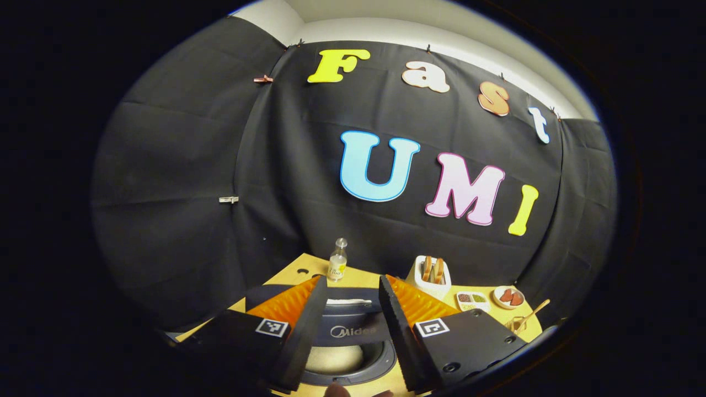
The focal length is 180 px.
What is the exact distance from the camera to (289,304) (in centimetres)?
9.4

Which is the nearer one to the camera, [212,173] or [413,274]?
[413,274]

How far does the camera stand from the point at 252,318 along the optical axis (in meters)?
0.06

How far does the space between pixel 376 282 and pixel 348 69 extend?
1.12 meters

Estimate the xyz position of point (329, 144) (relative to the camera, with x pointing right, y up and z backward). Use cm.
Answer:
(-11.3, 28.3, -72.4)

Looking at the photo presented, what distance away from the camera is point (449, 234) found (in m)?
0.67

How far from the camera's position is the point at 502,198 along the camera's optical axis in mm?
582

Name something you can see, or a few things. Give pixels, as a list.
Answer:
- rice cooker (353, 364)
- wooden spoon (531, 314)

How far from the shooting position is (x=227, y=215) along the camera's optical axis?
692mm

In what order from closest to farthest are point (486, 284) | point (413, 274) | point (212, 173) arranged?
point (413, 274)
point (212, 173)
point (486, 284)

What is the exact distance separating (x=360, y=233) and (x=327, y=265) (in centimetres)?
21.7

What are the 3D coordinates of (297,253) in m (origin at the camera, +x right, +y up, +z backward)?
(-0.281, -0.288, -0.797)

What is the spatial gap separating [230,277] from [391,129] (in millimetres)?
1149

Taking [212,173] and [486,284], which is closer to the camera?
[212,173]

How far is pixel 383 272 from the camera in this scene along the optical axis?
762 millimetres

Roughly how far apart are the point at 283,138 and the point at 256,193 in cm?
32.4

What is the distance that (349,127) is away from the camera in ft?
2.29

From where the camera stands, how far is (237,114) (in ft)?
1.99
